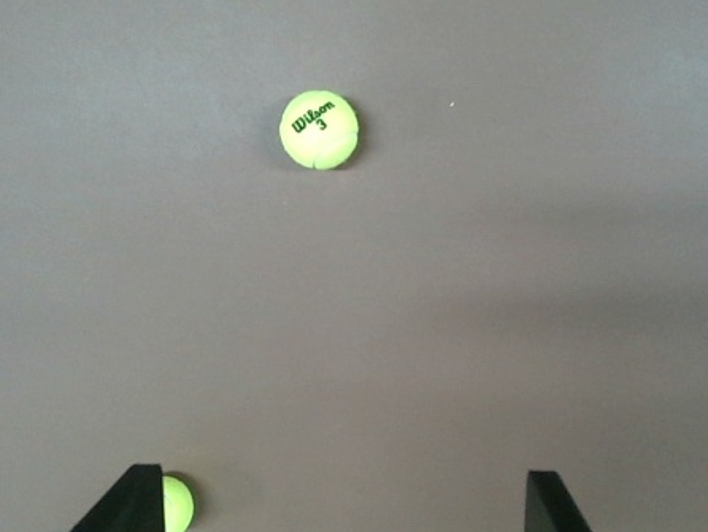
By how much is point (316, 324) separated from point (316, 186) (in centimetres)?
13.8

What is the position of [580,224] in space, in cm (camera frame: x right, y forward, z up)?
(21.8, 58.3, 4.0)

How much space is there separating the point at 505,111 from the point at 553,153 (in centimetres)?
6.0

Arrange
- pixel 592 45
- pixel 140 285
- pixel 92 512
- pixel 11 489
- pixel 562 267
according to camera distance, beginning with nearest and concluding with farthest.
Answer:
1. pixel 92 512
2. pixel 592 45
3. pixel 562 267
4. pixel 140 285
5. pixel 11 489

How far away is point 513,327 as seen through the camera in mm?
608

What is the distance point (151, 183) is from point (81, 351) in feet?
0.64

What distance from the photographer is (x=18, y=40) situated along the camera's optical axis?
0.59 meters

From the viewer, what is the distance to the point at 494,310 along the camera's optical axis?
0.61m

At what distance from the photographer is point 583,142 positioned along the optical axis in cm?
56.7

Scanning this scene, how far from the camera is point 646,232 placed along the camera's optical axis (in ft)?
1.90

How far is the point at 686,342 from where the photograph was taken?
1.961ft

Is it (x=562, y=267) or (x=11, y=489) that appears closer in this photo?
(x=562, y=267)

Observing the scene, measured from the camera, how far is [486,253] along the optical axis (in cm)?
59.5

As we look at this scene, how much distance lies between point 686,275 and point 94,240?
23.07 inches

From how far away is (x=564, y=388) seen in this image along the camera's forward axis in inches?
24.29

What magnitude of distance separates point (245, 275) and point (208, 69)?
0.20m

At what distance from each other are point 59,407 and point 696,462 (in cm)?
67.5

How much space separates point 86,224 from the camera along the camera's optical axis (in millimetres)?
622

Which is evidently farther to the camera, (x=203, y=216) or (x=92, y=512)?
(x=203, y=216)

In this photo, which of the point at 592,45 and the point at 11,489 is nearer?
the point at 592,45

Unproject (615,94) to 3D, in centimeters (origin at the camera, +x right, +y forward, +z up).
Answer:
(24.1, 55.7, 15.8)

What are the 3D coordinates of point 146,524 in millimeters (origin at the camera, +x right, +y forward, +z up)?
(-48, 144, -60)

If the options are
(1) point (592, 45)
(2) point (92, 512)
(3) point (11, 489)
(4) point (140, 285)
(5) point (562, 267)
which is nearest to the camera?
(2) point (92, 512)
